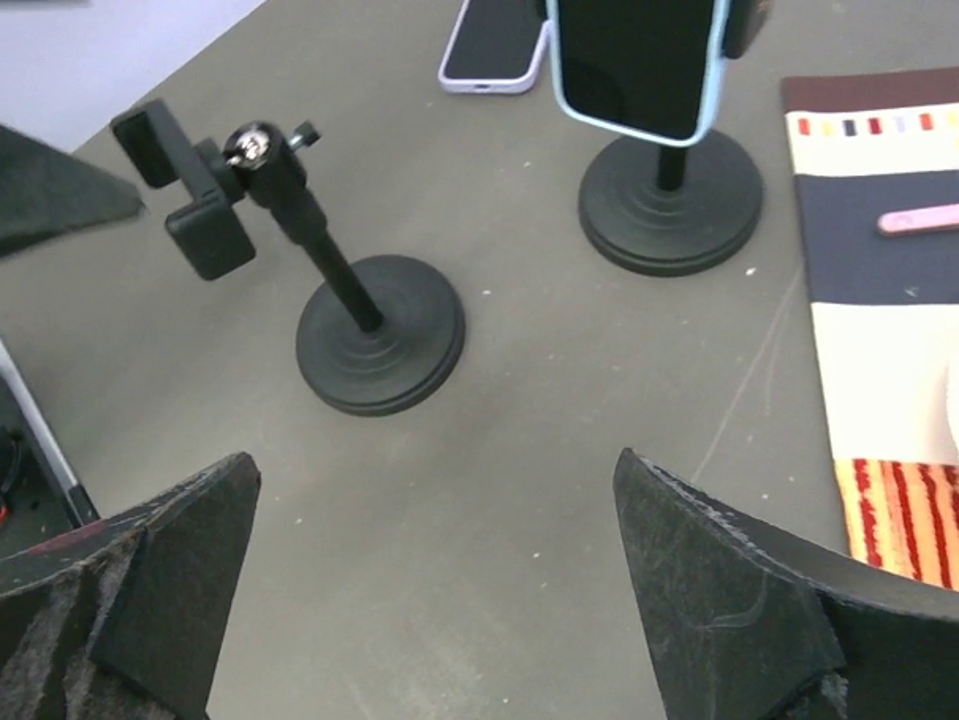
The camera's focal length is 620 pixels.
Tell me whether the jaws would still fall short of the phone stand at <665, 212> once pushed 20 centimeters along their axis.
yes
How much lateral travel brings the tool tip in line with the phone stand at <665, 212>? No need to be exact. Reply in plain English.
The arm's lateral step to align the jaws with the phone stand at <665, 212> is 14 centimeters to the right.
